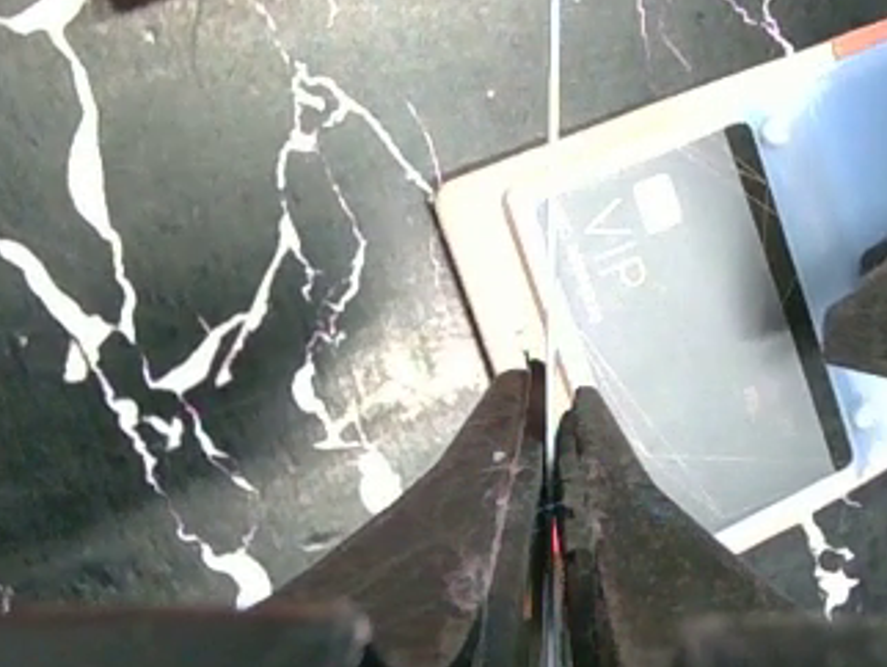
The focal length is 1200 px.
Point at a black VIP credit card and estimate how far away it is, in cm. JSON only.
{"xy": [665, 235], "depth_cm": 26.2}
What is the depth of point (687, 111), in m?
0.27
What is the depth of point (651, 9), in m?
0.27
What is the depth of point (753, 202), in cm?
27.0
